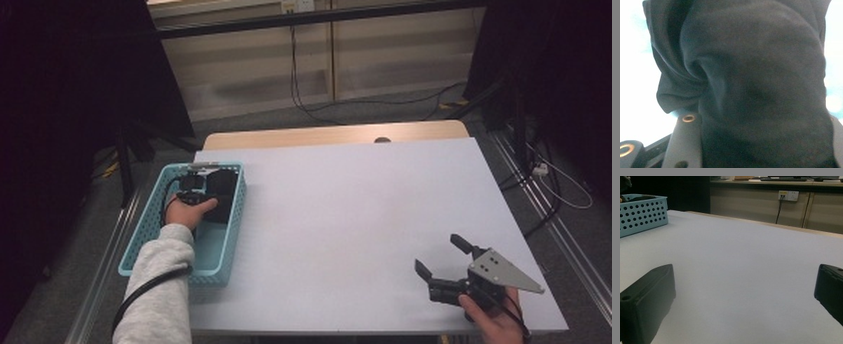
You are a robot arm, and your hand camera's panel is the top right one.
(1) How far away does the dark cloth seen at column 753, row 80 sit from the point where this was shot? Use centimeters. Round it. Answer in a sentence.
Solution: Relative to the camera, the dark cloth seen at column 753, row 80 sits at a depth of 6 cm.
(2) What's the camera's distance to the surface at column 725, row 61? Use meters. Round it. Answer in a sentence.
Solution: From where the picture was taken, the surface at column 725, row 61 is about 0.06 m away.
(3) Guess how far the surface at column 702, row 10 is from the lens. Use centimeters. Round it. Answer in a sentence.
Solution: Along the camera's viewing axis, the surface at column 702, row 10 is 7 cm out.
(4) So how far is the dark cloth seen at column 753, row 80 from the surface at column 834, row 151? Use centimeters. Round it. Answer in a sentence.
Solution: distance from the dark cloth seen at column 753, row 80 to the surface at column 834, row 151 is roughly 4 cm
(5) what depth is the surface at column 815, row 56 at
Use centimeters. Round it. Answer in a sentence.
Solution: From where the picture was taken, the surface at column 815, row 56 is about 6 cm away.
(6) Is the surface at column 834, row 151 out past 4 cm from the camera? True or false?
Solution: True.
